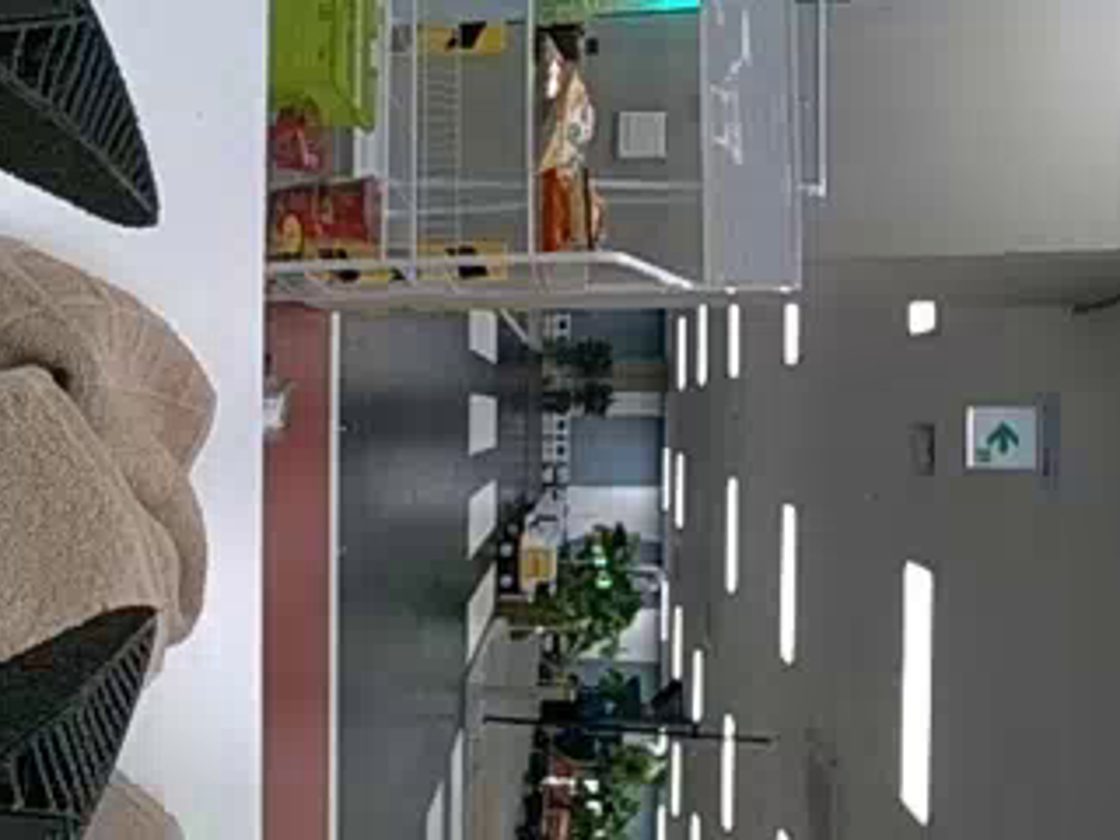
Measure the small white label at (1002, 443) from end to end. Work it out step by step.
Real span ≈ 23.1 cm
Endpoints: (1002, 407), (1002, 470)
Apparent span = 470 - 407 = 63 px
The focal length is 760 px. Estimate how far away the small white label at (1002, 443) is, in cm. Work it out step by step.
Distance from the camera = focal length × real span / apparent span = 760 × 23.1 / 63 = 278.7 cm
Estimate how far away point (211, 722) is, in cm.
44.8
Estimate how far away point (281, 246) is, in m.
1.493
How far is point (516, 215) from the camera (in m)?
2.116
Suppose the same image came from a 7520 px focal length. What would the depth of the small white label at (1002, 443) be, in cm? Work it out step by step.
Distance from the camera = focal length × real span / apparent span = 7520 × 23.1 / 63 = 2757.3 cm
